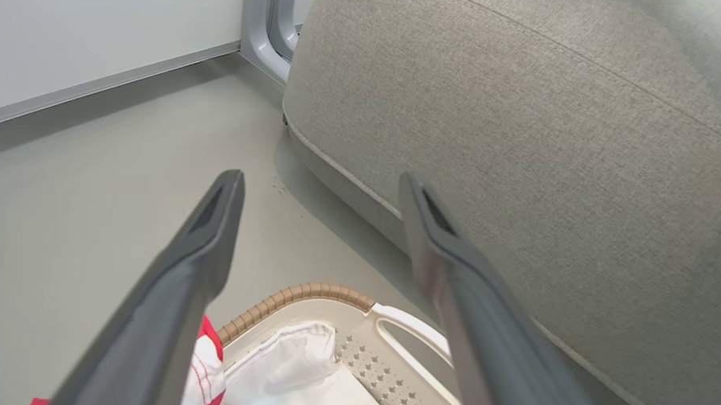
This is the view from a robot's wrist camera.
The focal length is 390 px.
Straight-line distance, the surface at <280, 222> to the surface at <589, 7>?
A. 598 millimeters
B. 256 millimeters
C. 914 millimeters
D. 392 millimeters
D
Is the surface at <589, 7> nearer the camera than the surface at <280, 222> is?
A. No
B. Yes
B
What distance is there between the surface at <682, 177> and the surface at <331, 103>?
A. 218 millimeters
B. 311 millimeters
B
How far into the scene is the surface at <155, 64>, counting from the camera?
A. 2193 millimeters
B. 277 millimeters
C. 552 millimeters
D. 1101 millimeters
C
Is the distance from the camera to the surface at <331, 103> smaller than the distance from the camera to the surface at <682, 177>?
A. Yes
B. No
B
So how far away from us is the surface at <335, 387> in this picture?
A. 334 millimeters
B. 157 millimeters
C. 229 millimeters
A
